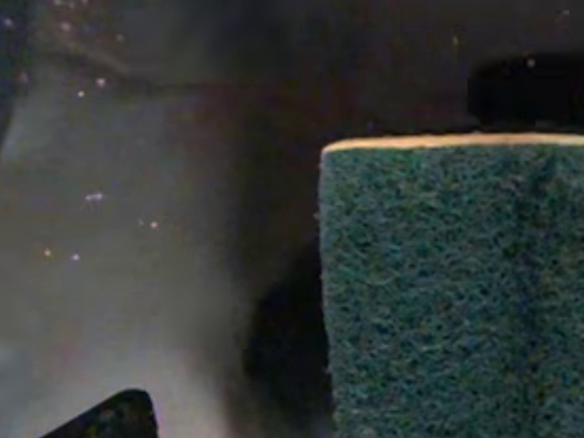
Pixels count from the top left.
Camera-wise, the point at (39, 60) or the point at (386, 185), which is closer?
=> The point at (386, 185).
From this vantage point, how far off is the point at (58, 242)?
=> Around 13.3cm.
What depth would a depth sensor at the camera report for the point at (225, 223)?
=> Around 12.4cm.
How far off is the point at (557, 37) from whoever took this picture?
=> Around 10.4cm.
Is the point at (70, 142) more distant from the camera than 27cm? Write 1 for yes and 0 for no.
=> 0
What distance is the point at (172, 121) from the camera at?
=> Around 12.4cm.
